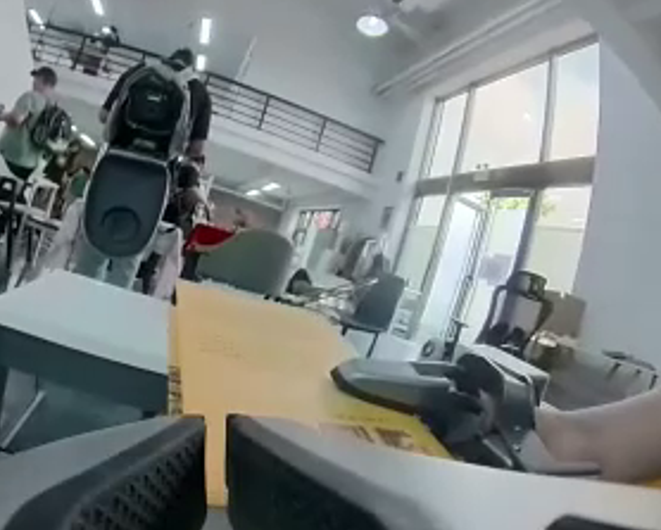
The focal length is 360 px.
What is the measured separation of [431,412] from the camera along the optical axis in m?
0.24

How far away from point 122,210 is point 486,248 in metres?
4.94

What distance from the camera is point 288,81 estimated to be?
6307 millimetres

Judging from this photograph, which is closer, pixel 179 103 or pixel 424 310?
pixel 179 103

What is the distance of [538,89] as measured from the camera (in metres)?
4.77

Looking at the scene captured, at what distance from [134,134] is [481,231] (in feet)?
16.38

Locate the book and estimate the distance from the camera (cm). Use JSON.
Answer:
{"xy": [260, 376], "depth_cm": 21.2}

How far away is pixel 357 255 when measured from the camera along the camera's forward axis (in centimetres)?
647.0

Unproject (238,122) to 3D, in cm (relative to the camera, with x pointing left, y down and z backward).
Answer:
(158.0, -262.2, -602.9)

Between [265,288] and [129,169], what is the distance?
78.5cm

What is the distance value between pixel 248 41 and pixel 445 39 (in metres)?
3.54

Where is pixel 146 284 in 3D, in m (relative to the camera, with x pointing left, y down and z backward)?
(1.101, 0.130, -1.952)

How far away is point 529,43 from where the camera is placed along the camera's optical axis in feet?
15.07

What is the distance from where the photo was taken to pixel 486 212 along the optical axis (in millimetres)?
5261

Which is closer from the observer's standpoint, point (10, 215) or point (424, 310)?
point (10, 215)

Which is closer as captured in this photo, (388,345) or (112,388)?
(112,388)

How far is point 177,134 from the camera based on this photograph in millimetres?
1266

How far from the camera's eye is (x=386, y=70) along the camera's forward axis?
22.156ft
